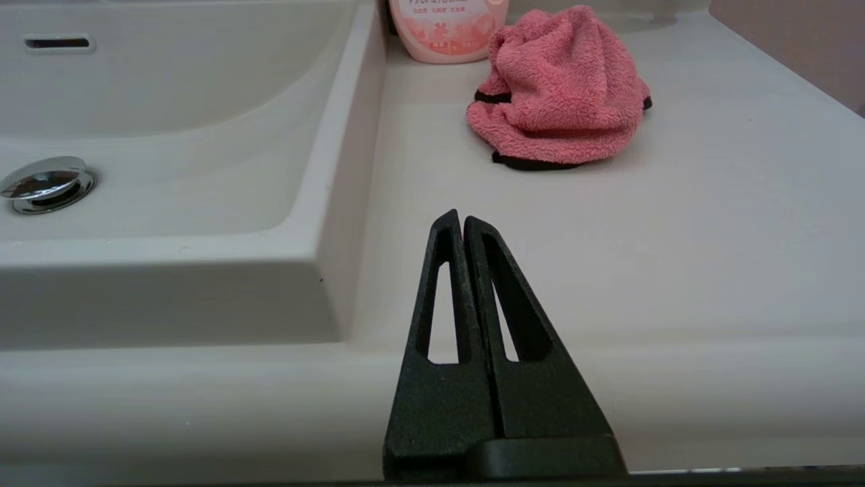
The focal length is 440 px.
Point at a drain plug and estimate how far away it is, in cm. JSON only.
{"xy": [52, 181], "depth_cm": 38.7}
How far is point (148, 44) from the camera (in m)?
0.39
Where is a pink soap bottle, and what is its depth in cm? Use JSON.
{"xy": [446, 28], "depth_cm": 39.6}
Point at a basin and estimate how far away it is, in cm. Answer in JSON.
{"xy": [208, 99], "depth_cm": 41.0}
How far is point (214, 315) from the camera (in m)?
0.20
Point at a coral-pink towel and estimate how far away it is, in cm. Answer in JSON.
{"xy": [563, 99], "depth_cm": 27.9}
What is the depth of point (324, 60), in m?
0.38
